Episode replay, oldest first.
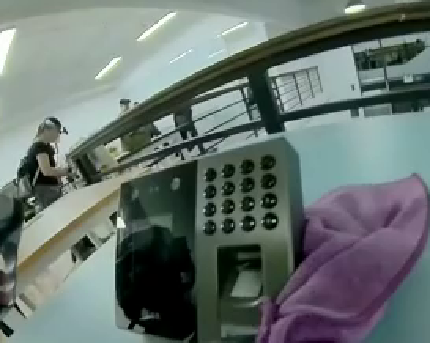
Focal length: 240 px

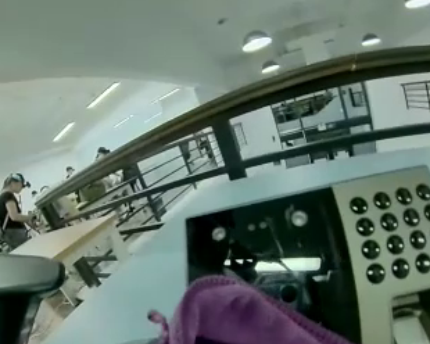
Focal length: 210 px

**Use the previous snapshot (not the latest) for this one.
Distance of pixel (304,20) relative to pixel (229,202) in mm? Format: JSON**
{"result_mm": 6897}

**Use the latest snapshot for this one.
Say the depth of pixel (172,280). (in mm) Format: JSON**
{"result_mm": 251}

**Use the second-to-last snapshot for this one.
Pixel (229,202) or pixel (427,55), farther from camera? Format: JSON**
{"result": "pixel (427,55)"}

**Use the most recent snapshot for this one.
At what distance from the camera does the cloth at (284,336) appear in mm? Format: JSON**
{"result_mm": 85}

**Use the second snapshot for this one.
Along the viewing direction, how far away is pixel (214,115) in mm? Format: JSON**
{"result_mm": 740}

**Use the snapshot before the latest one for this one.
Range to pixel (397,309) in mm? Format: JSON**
{"result_mm": 105}

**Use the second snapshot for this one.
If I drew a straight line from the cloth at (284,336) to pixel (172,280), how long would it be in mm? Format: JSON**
{"result_mm": 202}

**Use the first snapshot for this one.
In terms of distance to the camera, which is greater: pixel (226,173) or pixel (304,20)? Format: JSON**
{"result": "pixel (304,20)"}

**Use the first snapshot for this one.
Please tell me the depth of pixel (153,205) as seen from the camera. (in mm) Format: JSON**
{"result_mm": 182}

